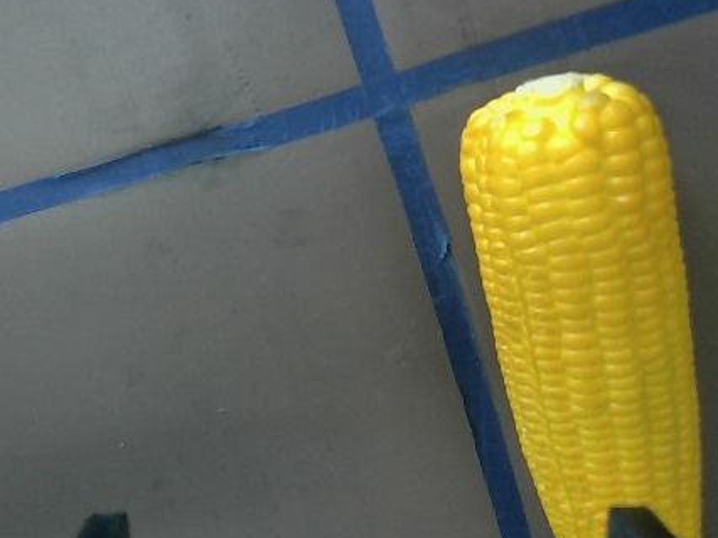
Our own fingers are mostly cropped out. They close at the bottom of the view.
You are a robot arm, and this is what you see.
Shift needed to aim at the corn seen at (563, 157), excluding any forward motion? The move is 4.8 centimeters to the right and 7.6 centimeters up.
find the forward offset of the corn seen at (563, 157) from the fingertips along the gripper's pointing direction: The corn seen at (563, 157) is 2.7 centimeters ahead.
